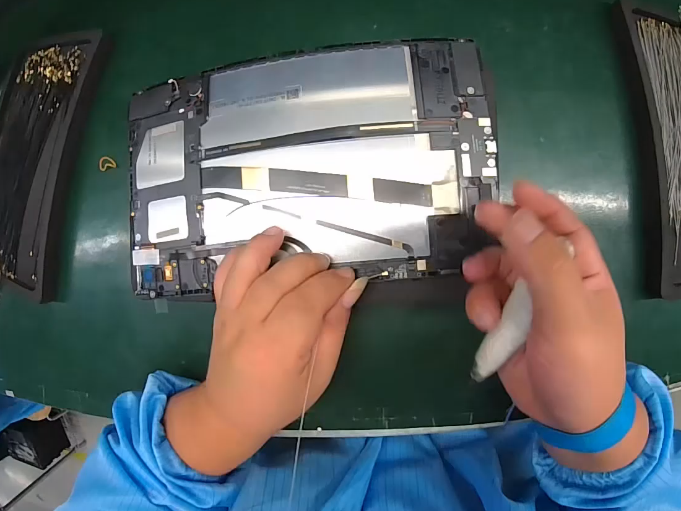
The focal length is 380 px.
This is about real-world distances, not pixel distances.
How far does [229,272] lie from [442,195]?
0.128 metres

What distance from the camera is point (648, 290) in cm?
22.4

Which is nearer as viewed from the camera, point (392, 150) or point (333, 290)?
point (333, 290)

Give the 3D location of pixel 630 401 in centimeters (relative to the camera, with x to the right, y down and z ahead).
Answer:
(14.1, 6.9, 13.5)

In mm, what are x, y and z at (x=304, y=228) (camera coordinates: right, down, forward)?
(-21, -16, 226)

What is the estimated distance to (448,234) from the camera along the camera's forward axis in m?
0.215

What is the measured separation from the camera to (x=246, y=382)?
18.4cm

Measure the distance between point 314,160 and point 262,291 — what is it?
0.273 feet

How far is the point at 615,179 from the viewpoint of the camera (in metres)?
0.225

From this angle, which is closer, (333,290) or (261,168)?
(333,290)

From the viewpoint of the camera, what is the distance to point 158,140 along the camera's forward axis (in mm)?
231

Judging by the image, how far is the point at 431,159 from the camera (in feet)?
0.701

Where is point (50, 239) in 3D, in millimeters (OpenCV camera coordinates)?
(-252, -19, 258)

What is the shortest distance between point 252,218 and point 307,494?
172mm

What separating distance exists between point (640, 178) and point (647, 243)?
0.050m

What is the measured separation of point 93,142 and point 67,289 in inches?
5.08

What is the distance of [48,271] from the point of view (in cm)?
26.1

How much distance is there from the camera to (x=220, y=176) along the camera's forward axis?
0.747ft

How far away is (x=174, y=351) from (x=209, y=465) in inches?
3.90

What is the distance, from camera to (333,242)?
22.5cm
